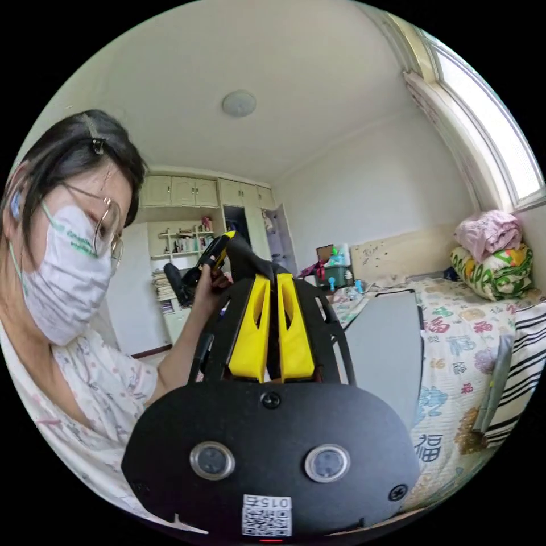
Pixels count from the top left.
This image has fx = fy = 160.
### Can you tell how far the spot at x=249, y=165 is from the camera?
2.95 m

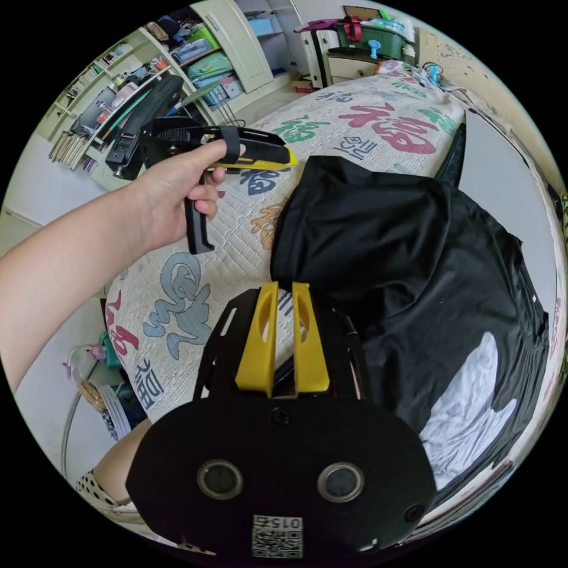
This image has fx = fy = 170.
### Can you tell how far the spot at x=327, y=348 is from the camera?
0.07 m

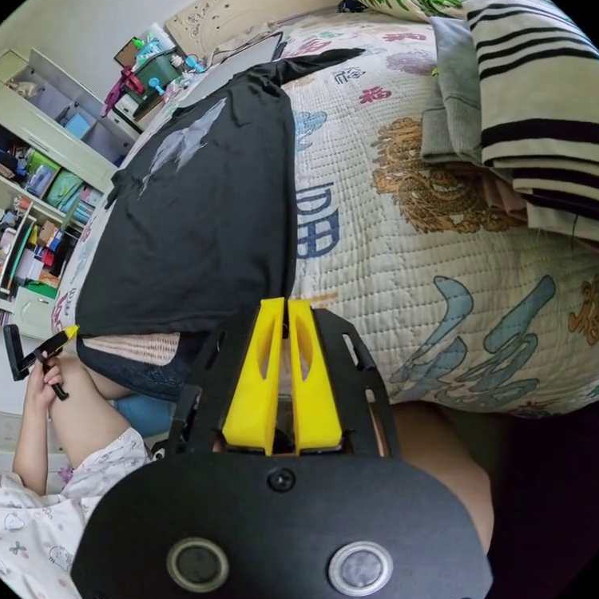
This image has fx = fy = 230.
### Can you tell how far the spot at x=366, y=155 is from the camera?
0.23 m

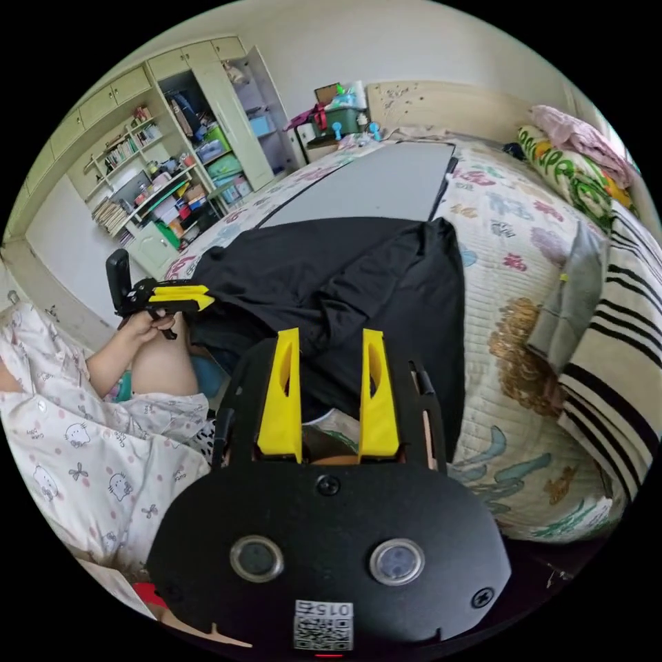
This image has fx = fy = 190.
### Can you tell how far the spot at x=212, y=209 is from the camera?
1.91 m

